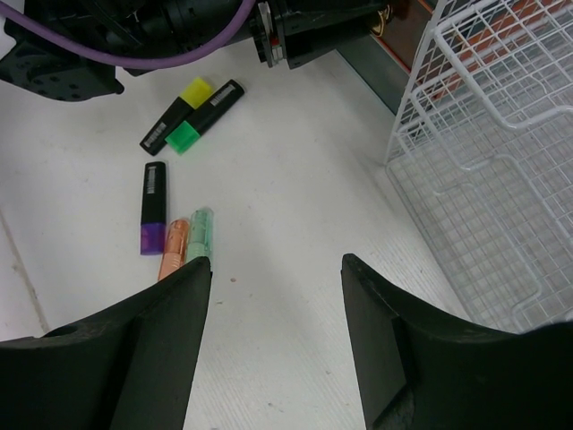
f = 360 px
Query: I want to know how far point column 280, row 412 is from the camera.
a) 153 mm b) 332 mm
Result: b
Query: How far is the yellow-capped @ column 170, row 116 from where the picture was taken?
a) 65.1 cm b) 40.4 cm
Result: b
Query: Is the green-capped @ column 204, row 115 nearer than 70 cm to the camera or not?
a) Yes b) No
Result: a
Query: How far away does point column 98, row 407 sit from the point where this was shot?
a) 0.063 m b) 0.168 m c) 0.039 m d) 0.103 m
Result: a
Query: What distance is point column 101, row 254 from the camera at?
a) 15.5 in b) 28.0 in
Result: a
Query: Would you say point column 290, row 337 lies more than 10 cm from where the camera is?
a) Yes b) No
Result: a
